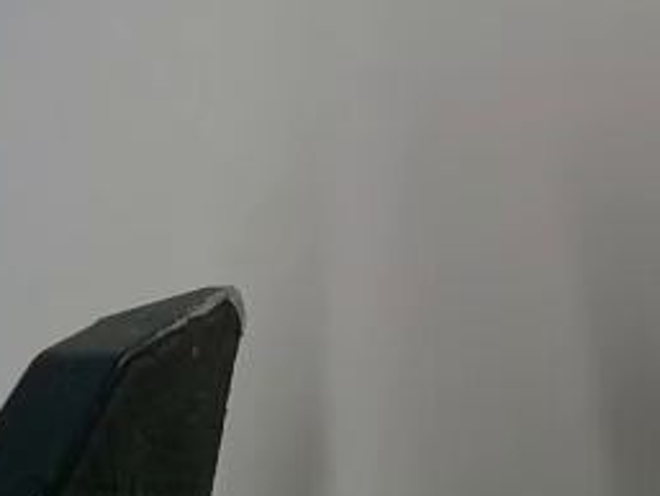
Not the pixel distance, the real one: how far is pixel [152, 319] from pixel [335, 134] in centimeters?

approx. 8.6 cm

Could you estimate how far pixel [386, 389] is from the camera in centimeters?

approx. 14.8 cm

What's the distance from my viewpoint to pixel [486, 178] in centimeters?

approx. 15.5 cm

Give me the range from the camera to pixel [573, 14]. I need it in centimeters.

approx. 16.2 cm

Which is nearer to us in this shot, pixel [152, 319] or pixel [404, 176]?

pixel [152, 319]

